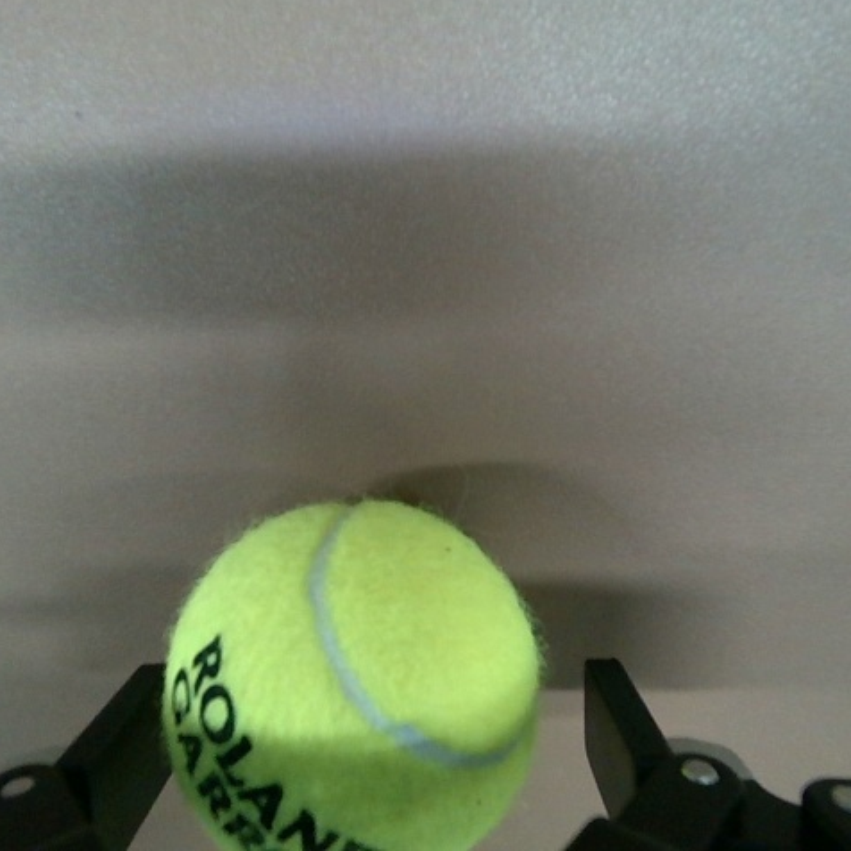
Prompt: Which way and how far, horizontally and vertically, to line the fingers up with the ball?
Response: Left 1 mm, up 30 mm.

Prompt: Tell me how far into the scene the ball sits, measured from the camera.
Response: ~103 mm.

